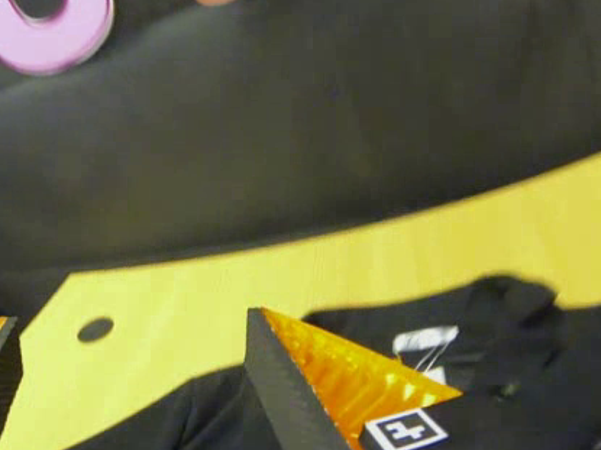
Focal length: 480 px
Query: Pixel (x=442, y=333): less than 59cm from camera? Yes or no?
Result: Yes
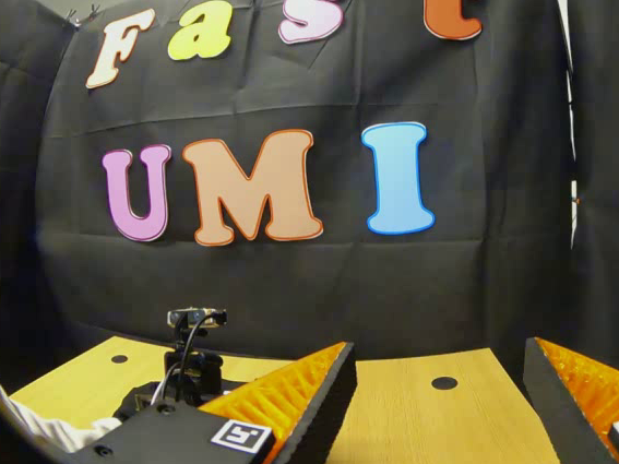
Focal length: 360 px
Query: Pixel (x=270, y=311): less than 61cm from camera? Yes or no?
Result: No
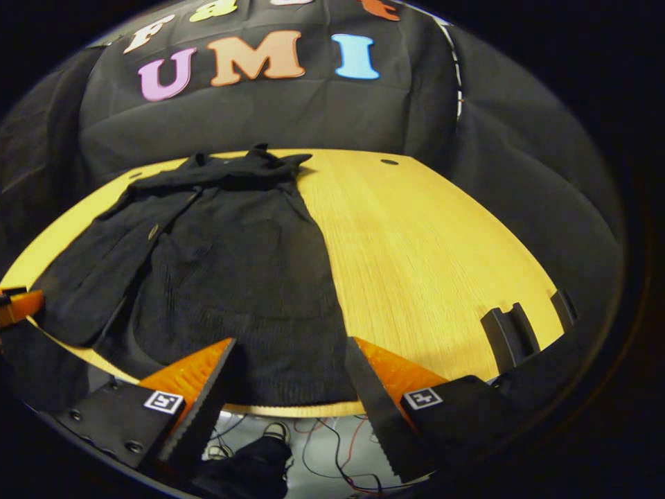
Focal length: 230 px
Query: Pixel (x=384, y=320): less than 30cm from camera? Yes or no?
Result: Yes
